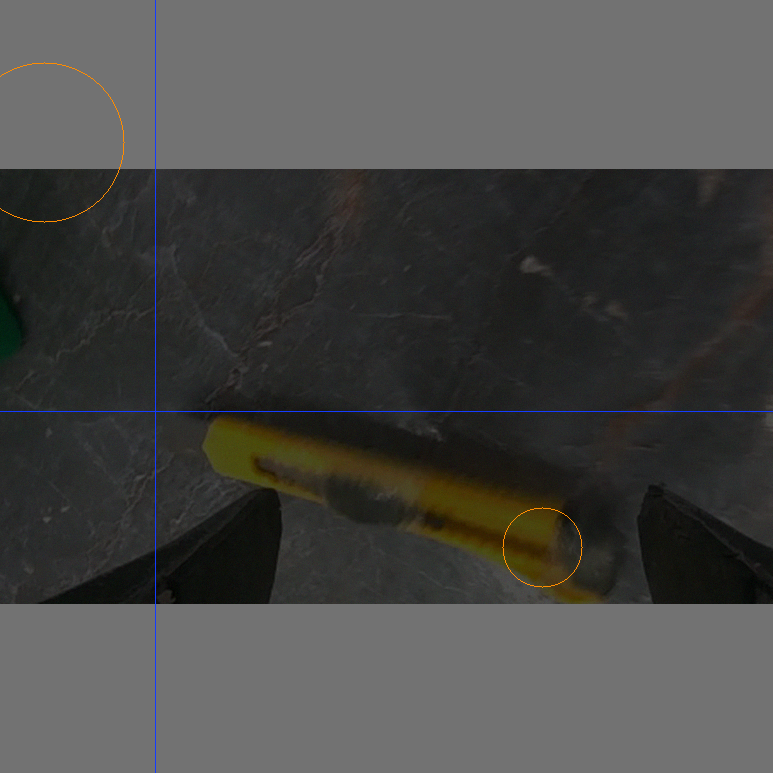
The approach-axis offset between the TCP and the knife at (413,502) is 20 millimeters.
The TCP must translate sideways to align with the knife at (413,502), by 13 millimeters left.
